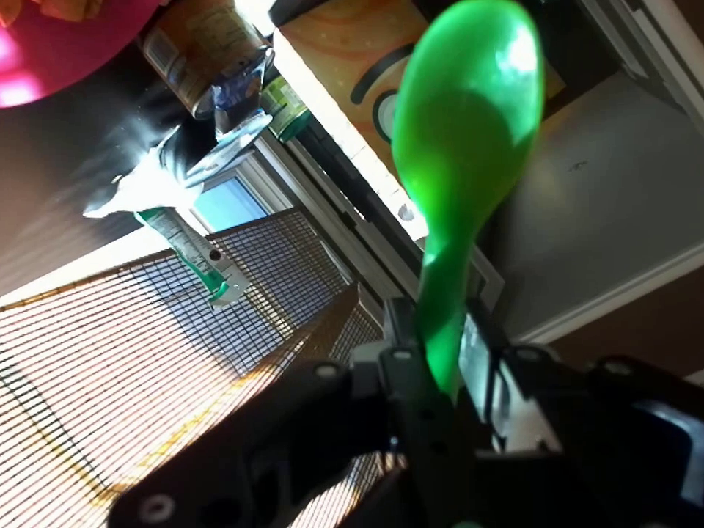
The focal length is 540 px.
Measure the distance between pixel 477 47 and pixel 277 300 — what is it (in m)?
2.164

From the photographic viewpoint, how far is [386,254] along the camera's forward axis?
9.448ft

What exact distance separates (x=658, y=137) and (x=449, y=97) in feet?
11.911

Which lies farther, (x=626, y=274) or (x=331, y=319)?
(x=626, y=274)

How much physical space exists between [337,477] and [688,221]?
2984 millimetres

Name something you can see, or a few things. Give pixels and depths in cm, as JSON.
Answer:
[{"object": "green spoon", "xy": [468, 109], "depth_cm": 12.9}, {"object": "pink bowl", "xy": [50, 59], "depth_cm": 28.4}]

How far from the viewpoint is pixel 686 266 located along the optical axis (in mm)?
2449

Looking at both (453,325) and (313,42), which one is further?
(313,42)

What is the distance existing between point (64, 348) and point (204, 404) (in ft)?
1.507

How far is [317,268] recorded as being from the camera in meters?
2.648

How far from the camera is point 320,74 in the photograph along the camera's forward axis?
0.605 meters

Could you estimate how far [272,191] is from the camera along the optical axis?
2778mm

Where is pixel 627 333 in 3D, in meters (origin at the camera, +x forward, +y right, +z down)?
(2.801, 1.416, 0.358)

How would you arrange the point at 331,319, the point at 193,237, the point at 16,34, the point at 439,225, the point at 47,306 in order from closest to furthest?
the point at 439,225, the point at 16,34, the point at 193,237, the point at 47,306, the point at 331,319

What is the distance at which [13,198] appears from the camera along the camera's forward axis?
18.77 inches

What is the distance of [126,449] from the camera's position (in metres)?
1.427

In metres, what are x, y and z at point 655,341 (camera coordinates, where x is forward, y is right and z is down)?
(2.792, 1.553, 0.398)

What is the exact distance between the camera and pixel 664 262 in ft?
8.268
